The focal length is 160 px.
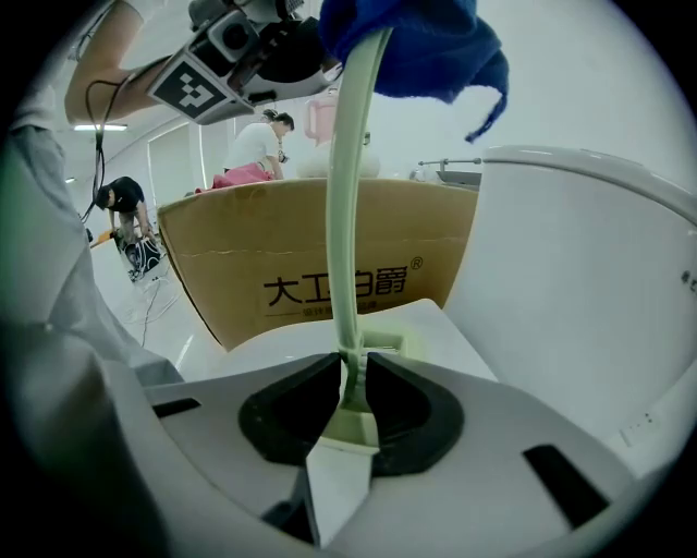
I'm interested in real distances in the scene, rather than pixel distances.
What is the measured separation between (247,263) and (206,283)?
0.135 metres

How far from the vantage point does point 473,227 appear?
23.7 centimetres

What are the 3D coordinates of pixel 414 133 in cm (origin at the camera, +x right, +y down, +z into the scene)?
(31.7, -70.2, 63.5)

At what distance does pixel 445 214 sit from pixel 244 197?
1.391 feet

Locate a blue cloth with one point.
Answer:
(419,45)

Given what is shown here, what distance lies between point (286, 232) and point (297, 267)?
7.8 cm

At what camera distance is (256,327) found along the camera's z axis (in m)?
0.403

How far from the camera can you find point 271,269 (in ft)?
1.103

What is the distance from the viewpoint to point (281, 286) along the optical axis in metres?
0.358

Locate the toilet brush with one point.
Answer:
[346, 219]

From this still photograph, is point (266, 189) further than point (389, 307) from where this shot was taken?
No

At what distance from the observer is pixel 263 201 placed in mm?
266

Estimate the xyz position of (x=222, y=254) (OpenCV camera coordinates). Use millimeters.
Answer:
(-275, -43, 299)

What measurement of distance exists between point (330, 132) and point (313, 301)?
442 mm

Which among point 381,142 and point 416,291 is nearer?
point 416,291

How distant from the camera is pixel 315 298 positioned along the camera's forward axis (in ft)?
1.267

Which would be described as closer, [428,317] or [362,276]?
[428,317]

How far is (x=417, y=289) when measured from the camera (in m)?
0.438

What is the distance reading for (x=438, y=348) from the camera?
22.2 centimetres
